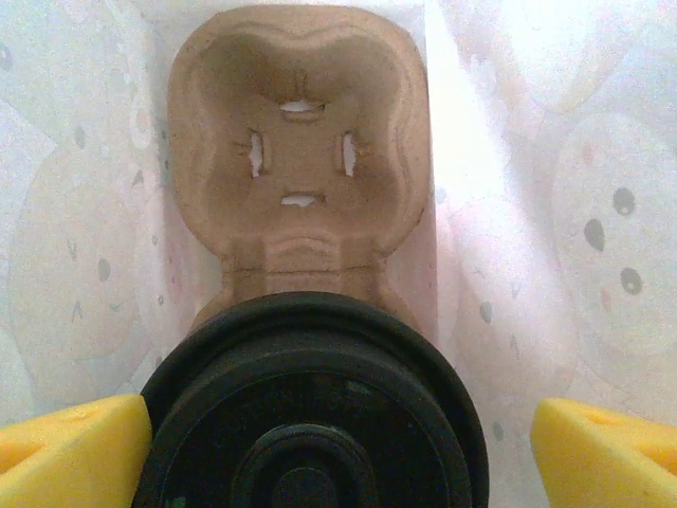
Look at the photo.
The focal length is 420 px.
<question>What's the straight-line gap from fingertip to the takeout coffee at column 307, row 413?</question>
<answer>0.8 cm</answer>
